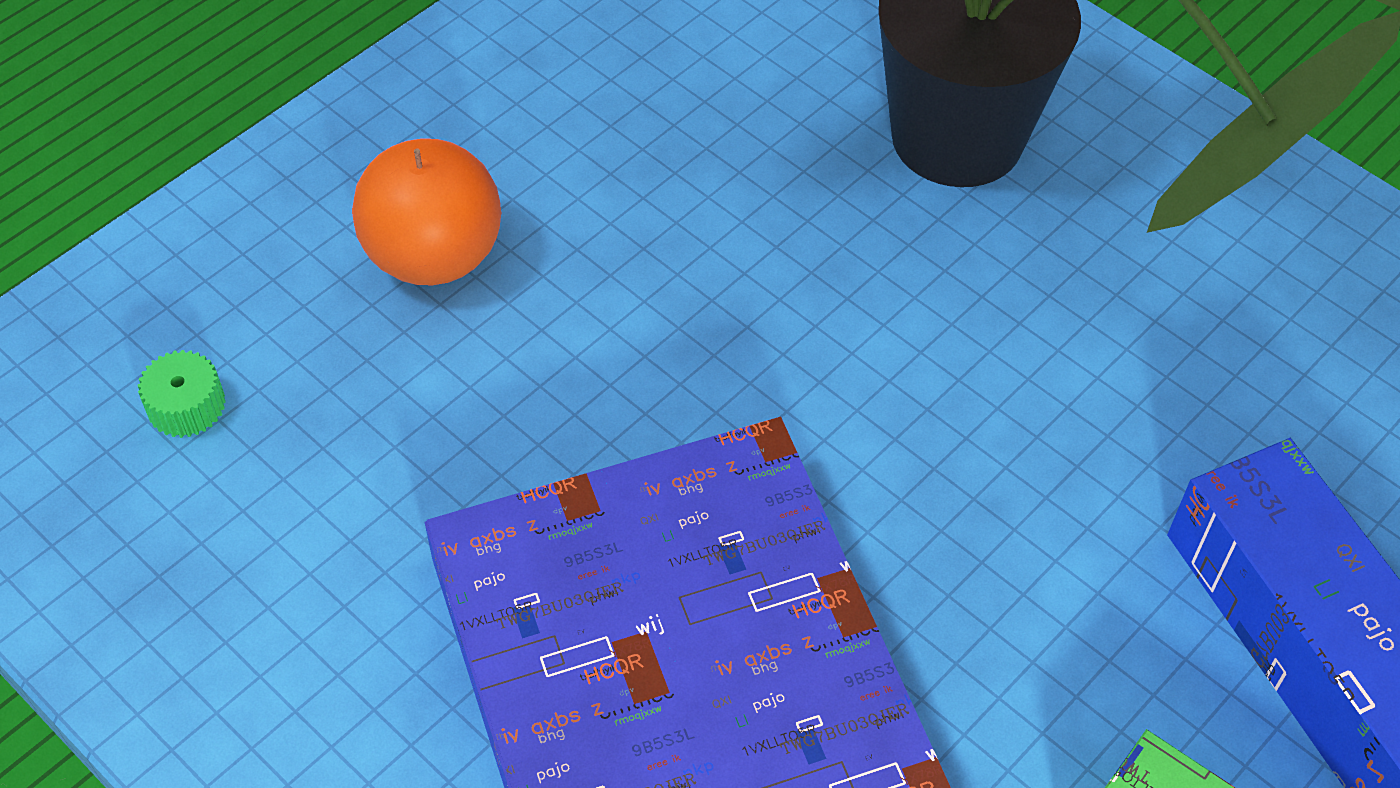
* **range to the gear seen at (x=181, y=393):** 31.5 inches
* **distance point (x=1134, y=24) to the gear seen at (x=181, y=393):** 57.3 inches
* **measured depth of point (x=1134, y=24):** 79.7 inches
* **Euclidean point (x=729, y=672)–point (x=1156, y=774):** 6.3 inches
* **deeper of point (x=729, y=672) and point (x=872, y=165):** Point (x=872, y=165)
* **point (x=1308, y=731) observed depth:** 28.9 inches
